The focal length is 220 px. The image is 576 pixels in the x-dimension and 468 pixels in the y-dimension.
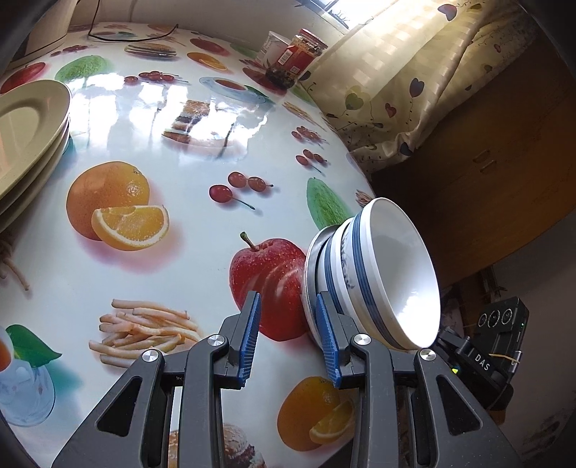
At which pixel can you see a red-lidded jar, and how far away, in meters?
(299, 58), 0.312 meters

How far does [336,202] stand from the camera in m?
0.278

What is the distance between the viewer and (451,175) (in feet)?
2.427

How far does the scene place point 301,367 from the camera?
147 millimetres

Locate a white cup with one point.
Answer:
(274,45)

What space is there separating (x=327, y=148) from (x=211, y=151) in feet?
0.725

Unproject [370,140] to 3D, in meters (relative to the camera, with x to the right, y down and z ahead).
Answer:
(0.264, -0.316, 0.605)

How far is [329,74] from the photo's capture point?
47.1 cm

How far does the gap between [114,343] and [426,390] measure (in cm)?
14.2

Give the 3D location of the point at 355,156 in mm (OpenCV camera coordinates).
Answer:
(202, -250, 594)

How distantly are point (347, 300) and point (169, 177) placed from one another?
0.152m

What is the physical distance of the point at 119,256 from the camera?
4.14 inches

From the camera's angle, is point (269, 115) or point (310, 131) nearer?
point (269, 115)

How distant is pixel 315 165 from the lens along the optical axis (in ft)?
0.944

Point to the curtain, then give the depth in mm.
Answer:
[414, 72], 419 mm

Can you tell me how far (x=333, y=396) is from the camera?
148 millimetres

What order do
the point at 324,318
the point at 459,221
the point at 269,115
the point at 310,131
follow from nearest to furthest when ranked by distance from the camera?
the point at 324,318, the point at 269,115, the point at 310,131, the point at 459,221

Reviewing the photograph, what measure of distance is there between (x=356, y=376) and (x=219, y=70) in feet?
1.359

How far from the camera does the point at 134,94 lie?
0.501ft

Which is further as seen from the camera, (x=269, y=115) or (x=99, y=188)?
(x=269, y=115)
